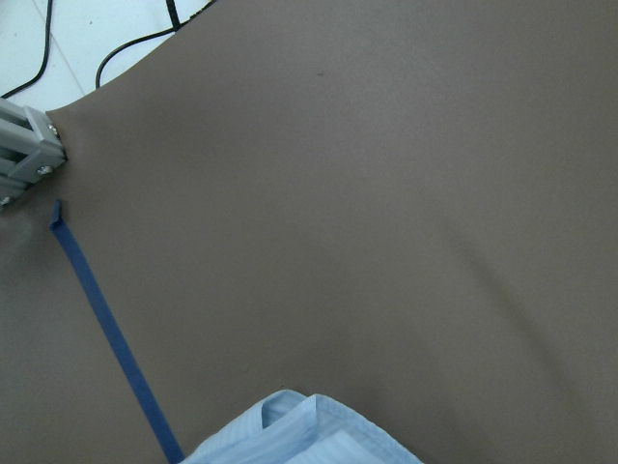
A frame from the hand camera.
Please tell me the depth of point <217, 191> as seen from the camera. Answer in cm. 25.9 cm
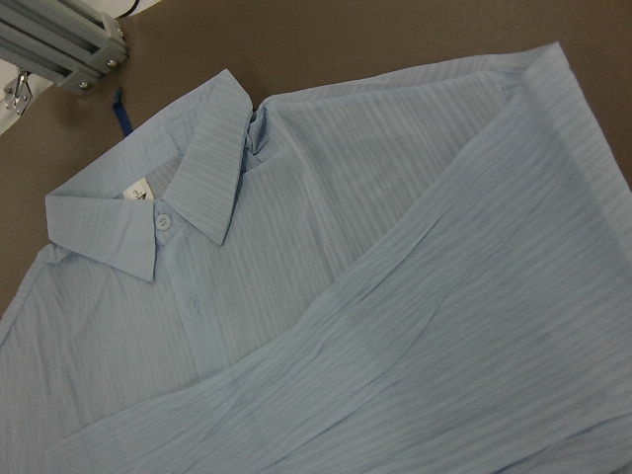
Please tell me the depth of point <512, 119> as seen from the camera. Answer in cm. 24.8 cm
